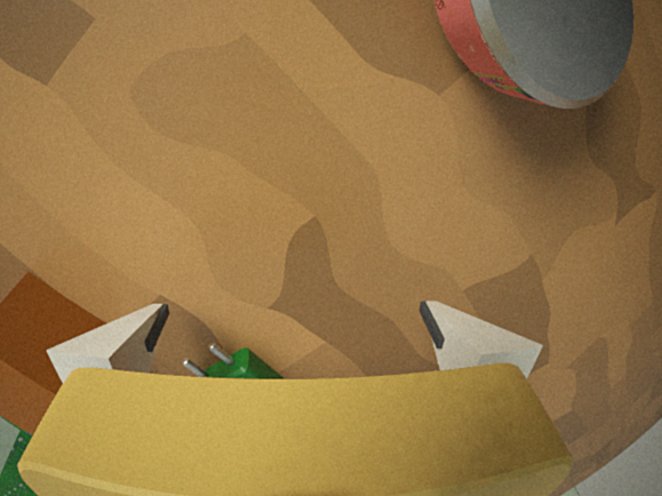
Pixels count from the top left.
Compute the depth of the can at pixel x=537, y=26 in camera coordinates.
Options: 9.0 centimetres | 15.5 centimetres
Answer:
9.0 centimetres
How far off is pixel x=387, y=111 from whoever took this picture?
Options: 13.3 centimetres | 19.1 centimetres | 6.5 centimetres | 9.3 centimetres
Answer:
13.3 centimetres
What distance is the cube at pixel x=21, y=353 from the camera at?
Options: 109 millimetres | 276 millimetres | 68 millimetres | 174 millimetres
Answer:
109 millimetres
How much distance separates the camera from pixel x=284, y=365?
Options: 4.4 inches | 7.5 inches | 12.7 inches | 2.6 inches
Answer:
7.5 inches
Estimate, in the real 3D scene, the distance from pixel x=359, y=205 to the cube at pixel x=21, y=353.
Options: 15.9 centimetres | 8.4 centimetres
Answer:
15.9 centimetres
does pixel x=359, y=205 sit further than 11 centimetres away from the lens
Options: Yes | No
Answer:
Yes
